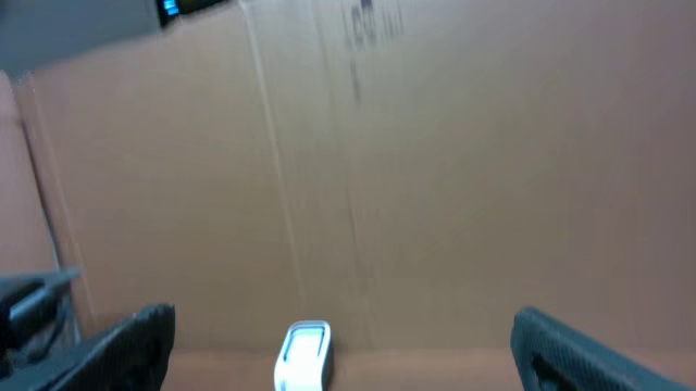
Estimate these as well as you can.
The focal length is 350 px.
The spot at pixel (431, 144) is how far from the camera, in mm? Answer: 642 mm
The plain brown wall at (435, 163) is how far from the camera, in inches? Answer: 25.4 in
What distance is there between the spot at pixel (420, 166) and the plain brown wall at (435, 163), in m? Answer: 0.028 m
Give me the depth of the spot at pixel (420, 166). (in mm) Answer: 654 mm
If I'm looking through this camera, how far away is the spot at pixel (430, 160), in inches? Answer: 25.5 in
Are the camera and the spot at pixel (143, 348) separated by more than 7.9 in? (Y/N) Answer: N
